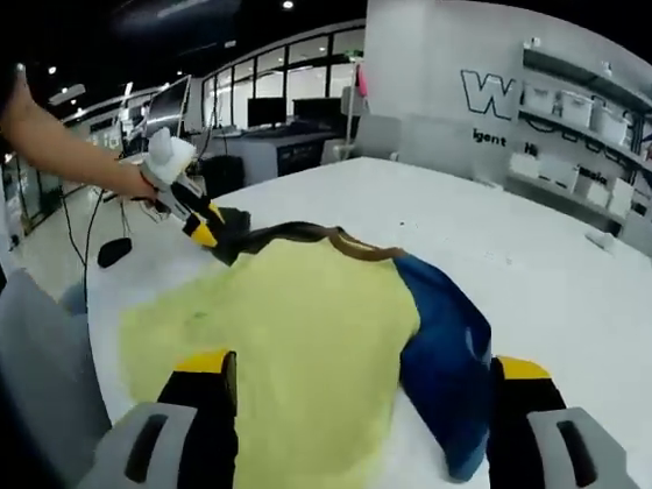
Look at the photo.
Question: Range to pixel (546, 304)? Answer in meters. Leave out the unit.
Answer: 0.263

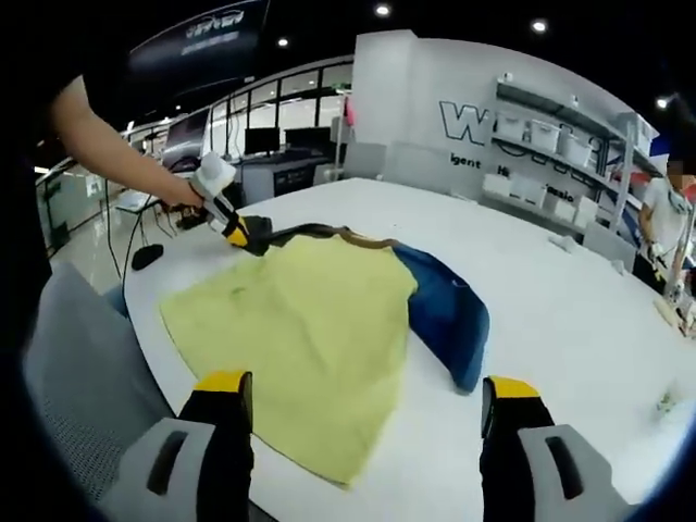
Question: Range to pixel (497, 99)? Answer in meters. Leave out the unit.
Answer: 1.670

